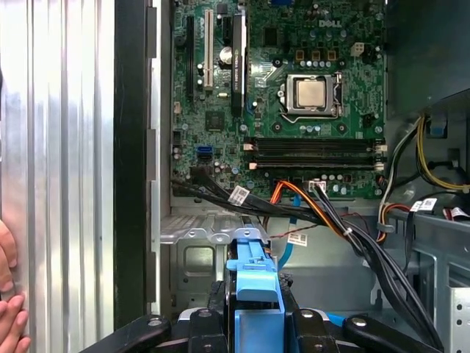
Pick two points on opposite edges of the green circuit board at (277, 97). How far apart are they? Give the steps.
Actual size: about 24.4 cm
Edges: (173, 97), (384, 99)
Size in pixels = sqrt((384 - 173)^2 + (99 - 97)^2) = 211 px
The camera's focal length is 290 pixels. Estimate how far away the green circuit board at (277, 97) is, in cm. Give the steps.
Distance from the camera = focal length * actual size / size in pixels = 290 * 24.4 / 211 = 33.5 cm
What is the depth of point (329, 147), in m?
0.328
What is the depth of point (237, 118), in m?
0.332
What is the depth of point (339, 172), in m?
0.332
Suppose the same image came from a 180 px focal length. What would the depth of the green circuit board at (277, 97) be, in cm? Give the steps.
Distance from the camera = focal length * actual size / size in pixels = 180 * 24.4 / 211 = 20.8 cm
